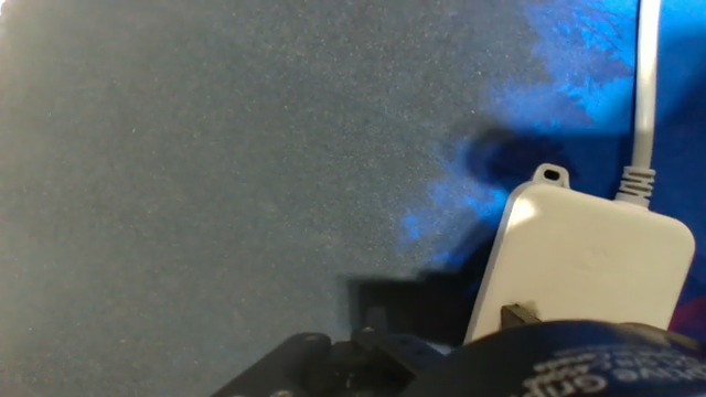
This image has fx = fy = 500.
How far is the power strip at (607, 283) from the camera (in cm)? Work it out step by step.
Real size: about 7.6 cm
Opposite edges: (494, 247), (674, 305)
Apparent size = sqrt((674 - 494)^2 + (305 - 247)^2) = 189 px
Depth = focal length * real size / apparent size = 500 * 7.6 / 189 = 20.1 cm
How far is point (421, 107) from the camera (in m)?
0.230
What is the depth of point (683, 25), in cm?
21.5
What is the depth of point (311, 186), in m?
0.238
